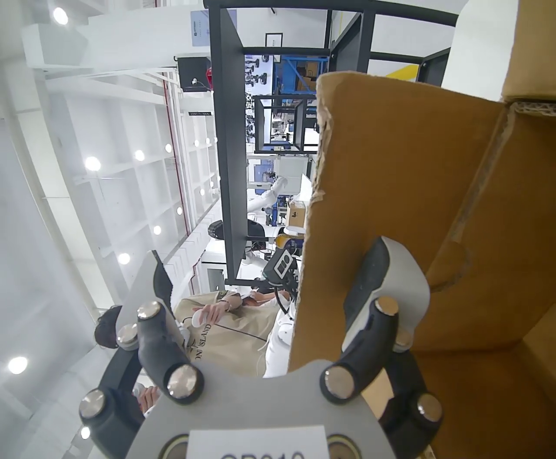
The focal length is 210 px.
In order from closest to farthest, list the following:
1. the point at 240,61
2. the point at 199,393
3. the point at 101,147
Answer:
the point at 199,393
the point at 240,61
the point at 101,147

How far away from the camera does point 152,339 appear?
69 mm

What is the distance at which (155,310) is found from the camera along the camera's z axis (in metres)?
0.078

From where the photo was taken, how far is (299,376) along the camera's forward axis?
0.062 metres

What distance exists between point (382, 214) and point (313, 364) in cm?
8.7

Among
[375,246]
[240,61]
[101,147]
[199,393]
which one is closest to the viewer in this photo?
[199,393]

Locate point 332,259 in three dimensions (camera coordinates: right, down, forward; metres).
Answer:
(0.035, 0.020, 0.127)

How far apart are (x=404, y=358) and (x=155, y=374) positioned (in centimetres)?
8.5

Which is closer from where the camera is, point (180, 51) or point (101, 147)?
point (180, 51)

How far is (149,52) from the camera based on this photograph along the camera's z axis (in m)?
2.953

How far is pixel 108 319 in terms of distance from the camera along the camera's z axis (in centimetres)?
93.7

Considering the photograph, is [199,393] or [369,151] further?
[369,151]

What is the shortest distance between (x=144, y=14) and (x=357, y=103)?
4.398 metres

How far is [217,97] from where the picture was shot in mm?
511

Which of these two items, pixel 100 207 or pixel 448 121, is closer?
pixel 448 121

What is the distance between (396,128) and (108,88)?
210.71 inches

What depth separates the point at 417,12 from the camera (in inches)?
15.54

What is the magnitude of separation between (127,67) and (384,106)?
4469 millimetres

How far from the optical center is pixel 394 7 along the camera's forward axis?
0.385m

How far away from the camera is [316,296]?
138mm

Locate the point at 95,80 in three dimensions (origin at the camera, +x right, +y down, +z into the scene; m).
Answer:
(-3.158, -2.614, 3.420)

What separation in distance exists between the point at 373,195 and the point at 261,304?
1.062 metres

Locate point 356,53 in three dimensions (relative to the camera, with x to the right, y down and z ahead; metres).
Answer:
(0.196, -0.412, 0.469)
